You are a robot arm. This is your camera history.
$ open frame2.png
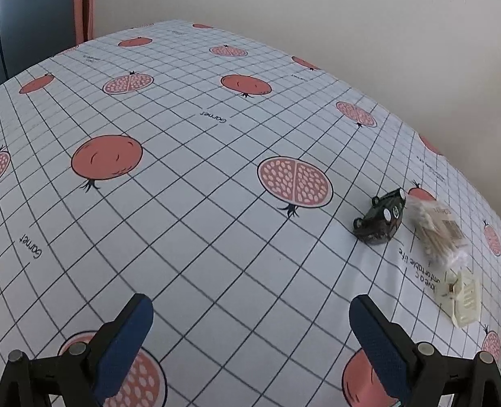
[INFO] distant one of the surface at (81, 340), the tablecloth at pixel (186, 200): The tablecloth at pixel (186, 200).
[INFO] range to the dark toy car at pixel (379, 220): 17.6 centimeters.
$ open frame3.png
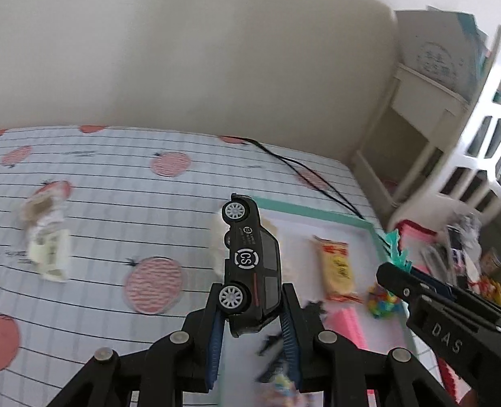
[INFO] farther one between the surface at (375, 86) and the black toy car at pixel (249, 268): The surface at (375, 86).
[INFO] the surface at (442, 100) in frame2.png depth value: 37.2 centimeters.
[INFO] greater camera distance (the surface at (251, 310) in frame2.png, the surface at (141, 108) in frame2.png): The surface at (141, 108) in frame2.png.
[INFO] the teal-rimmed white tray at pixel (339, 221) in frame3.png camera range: 36.2 centimeters.
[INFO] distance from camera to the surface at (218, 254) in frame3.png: 22.0 centimeters.
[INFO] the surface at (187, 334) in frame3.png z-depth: 7.4 centimeters.
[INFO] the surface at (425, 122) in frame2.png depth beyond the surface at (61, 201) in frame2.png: 26.1 centimeters.
